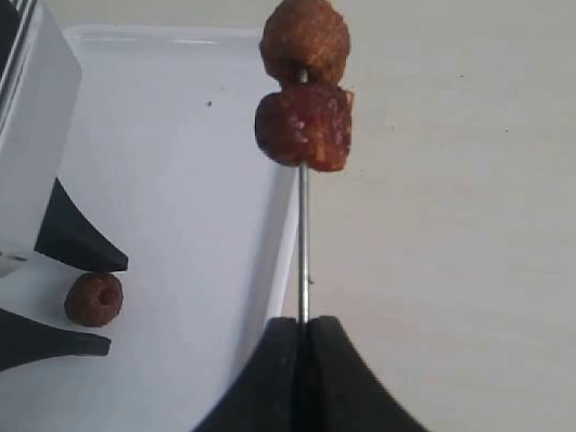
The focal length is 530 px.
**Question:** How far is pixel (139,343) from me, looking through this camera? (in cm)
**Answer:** 25.7cm

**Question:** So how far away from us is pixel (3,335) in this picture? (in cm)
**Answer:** 18.7cm

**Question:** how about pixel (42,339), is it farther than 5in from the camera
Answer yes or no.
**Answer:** yes

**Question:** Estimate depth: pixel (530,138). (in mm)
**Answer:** 279mm

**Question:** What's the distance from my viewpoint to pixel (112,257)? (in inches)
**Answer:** 9.8in

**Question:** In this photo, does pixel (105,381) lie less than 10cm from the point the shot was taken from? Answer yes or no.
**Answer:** no

